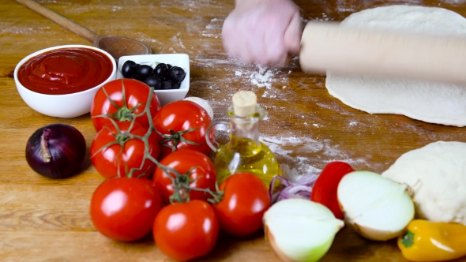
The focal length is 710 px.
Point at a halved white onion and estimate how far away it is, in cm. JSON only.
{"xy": [375, 204], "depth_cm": 68.6}
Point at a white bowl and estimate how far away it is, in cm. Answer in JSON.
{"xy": [61, 100], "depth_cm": 83.3}
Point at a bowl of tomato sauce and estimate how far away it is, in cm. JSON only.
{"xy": [63, 79], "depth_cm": 84.2}
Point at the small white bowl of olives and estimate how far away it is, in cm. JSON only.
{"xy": [159, 73], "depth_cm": 88.7}
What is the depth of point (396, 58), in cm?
83.4
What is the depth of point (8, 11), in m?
1.107
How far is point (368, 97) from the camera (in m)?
0.903
